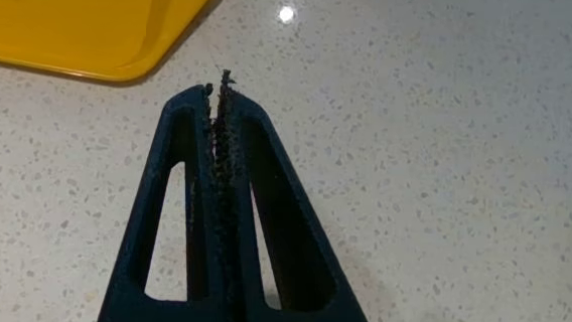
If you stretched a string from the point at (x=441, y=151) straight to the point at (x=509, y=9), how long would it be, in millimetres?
94 mm.
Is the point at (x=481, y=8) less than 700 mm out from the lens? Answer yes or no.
Yes.
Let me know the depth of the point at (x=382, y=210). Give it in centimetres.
31.7 cm.
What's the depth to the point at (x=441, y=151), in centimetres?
33.3 cm.
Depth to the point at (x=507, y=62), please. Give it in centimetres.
35.8 cm.
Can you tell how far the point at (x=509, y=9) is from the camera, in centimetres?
37.0 cm.
